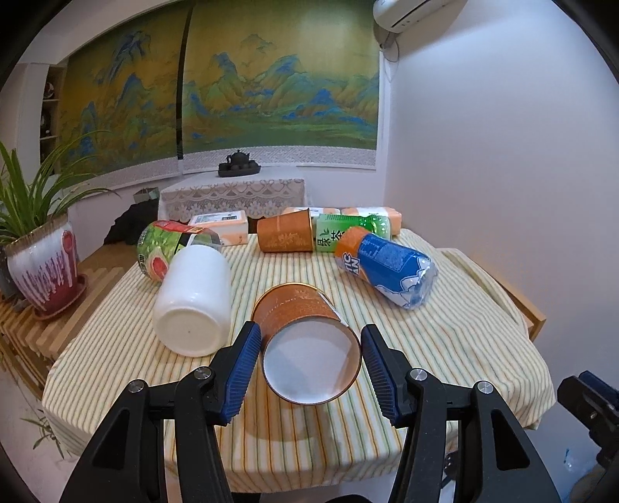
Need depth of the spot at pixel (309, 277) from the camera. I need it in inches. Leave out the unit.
13.0
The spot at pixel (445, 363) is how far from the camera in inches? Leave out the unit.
7.5
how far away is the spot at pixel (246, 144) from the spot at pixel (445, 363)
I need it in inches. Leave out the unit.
69.2
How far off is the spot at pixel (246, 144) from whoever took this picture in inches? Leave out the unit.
60.3
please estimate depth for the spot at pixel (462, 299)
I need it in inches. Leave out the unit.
11.0
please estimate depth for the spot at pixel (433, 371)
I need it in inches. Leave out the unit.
7.2
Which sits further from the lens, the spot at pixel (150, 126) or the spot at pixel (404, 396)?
spot at pixel (150, 126)
